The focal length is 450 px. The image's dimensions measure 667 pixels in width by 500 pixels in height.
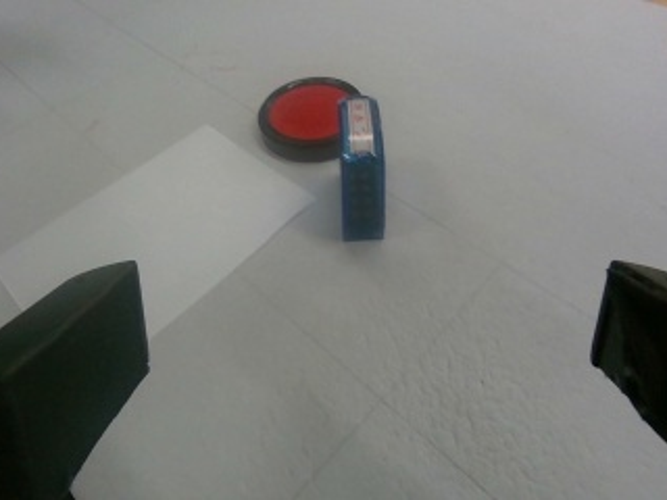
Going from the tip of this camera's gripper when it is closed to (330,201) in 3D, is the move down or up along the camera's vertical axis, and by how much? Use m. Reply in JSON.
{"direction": "up", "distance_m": 0.034}

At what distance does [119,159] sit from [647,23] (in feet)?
1.296

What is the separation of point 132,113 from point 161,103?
2.1 cm

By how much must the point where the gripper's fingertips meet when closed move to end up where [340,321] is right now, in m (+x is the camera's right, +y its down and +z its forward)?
(-0.004, 0.027, 0.097)

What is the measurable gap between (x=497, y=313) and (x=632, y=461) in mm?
73

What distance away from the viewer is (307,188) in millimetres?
261

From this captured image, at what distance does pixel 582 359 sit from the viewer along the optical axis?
0.193 metres

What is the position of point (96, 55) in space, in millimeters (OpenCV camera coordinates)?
(-190, -157, 358)

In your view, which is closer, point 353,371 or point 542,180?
point 353,371

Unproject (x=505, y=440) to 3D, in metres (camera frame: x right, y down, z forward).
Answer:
(0.067, 0.074, 0.176)

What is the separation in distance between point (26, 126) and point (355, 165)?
0.254 metres

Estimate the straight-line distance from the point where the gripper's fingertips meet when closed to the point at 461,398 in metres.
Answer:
0.102

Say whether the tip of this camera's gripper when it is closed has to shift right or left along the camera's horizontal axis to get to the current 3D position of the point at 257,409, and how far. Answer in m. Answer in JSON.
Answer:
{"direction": "left", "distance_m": 0.039}

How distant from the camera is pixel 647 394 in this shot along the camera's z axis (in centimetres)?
7.9

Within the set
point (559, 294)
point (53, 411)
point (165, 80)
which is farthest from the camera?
point (165, 80)

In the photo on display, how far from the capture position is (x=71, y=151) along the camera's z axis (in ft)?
0.955

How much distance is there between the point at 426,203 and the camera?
0.250 meters

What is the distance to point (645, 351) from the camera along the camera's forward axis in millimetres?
78

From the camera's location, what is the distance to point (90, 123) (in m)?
0.307

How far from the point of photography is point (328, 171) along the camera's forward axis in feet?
0.877

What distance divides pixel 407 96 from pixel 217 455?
9.65 inches

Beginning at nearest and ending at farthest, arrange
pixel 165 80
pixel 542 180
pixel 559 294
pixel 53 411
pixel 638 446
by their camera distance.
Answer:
pixel 53 411, pixel 638 446, pixel 559 294, pixel 542 180, pixel 165 80

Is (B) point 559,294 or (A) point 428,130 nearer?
(B) point 559,294

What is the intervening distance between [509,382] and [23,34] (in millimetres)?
459

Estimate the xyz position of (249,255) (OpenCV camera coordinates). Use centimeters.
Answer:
(-4.4, 0.3, 23.5)

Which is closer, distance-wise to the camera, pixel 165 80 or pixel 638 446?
pixel 638 446

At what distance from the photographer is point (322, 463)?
0.174 meters
